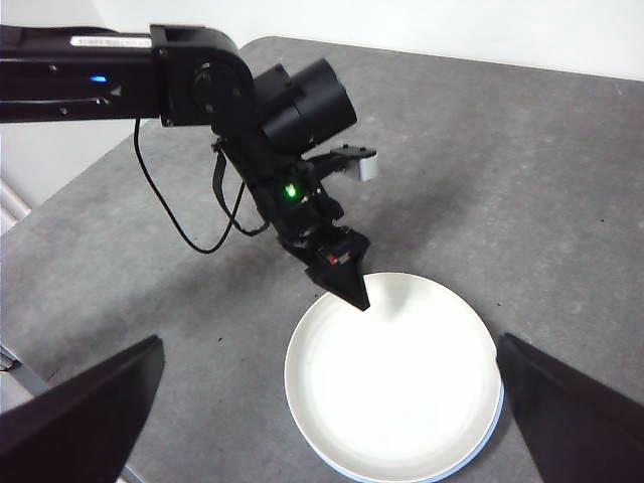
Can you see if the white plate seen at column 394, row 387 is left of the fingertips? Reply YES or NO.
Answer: NO
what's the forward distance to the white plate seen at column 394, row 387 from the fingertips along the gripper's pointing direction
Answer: Approximately 25.6 centimetres.
